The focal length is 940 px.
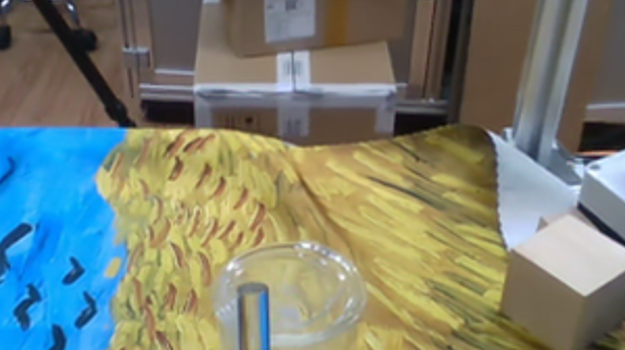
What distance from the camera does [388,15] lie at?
6.294 feet

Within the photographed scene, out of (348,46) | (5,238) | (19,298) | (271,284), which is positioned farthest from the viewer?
(348,46)

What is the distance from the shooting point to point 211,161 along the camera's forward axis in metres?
0.782

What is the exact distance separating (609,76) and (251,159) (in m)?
1.523

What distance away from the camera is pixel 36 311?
0.641 meters

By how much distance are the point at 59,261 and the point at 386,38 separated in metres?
1.350

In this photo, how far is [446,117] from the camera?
2250mm

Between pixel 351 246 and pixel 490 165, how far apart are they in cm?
15.0

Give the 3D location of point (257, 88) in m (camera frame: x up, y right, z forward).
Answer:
(0.162, -0.104, 1.775)

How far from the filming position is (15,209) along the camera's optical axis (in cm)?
73.2

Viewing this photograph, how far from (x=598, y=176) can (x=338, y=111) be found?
1143mm

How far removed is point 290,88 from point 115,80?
0.875 m

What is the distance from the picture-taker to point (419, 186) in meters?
0.769

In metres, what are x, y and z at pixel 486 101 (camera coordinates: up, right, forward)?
(0.155, 0.367, 2.021)

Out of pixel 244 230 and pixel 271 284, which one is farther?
pixel 244 230

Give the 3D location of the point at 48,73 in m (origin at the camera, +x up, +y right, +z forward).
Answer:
(0.275, -0.720, 2.565)

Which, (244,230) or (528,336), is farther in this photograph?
(244,230)

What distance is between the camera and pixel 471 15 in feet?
6.375

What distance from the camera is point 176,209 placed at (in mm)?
738

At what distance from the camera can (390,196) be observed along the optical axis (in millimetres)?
758

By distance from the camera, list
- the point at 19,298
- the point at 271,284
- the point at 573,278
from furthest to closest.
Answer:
the point at 19,298 > the point at 573,278 > the point at 271,284

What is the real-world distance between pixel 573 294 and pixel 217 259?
0.254 m

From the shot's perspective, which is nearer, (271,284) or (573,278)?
(271,284)
